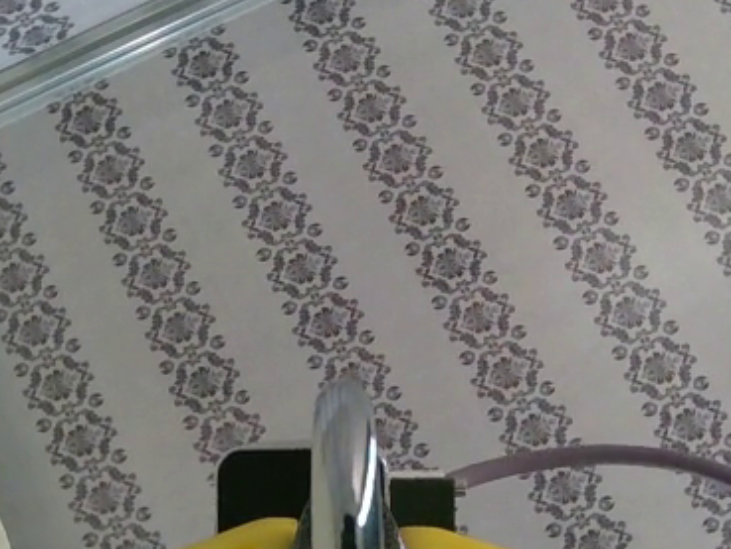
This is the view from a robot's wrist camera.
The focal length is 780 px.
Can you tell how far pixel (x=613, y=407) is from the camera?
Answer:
It's roughly 0.751 meters from the lens.
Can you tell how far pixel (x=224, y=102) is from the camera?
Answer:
It's roughly 0.805 meters from the lens.
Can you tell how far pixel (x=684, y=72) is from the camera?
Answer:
It's roughly 0.798 meters from the lens.
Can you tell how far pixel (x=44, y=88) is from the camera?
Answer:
It's roughly 0.794 meters from the lens.
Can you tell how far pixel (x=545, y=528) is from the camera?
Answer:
It's roughly 0.736 meters from the lens.
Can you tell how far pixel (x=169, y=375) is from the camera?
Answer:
It's roughly 0.761 meters from the lens.
